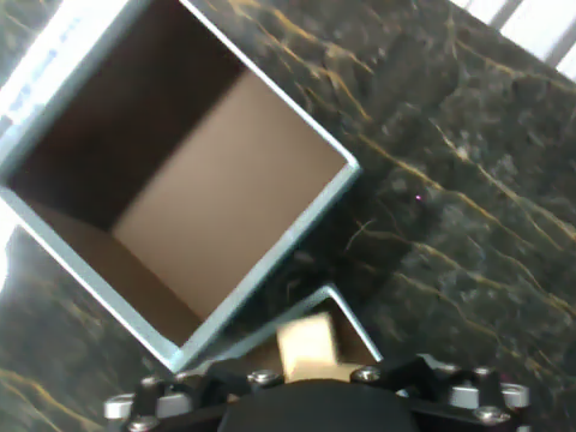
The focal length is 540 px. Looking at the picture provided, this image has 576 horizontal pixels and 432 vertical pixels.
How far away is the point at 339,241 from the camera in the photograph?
345 millimetres

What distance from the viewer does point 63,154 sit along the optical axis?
339mm

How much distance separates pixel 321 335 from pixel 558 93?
204mm

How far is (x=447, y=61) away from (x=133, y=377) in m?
0.289

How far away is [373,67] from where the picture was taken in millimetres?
336

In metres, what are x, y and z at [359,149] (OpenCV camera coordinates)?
(0.045, -0.042, 0.340)

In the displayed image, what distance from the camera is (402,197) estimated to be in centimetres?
33.6

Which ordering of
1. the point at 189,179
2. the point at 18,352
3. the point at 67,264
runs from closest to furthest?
the point at 67,264, the point at 189,179, the point at 18,352

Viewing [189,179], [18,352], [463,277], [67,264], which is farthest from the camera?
[18,352]

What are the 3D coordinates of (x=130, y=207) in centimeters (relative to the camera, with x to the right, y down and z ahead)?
(-10.3, -0.6, 36.5)

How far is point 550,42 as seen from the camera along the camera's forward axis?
318 mm

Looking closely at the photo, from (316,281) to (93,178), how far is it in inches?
6.35

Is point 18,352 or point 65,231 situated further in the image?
point 18,352

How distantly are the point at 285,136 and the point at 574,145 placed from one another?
0.177 meters

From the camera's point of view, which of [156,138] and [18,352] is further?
[18,352]

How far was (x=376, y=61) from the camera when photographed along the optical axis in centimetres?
33.5

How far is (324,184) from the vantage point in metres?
0.343

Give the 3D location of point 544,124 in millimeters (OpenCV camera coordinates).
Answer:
(155, -56, 319)

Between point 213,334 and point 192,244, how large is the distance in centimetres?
7.4

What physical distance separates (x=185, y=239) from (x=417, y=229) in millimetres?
150

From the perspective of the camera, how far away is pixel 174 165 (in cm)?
35.9

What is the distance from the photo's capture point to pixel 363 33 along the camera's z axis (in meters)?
0.336

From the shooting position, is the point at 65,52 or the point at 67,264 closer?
the point at 67,264
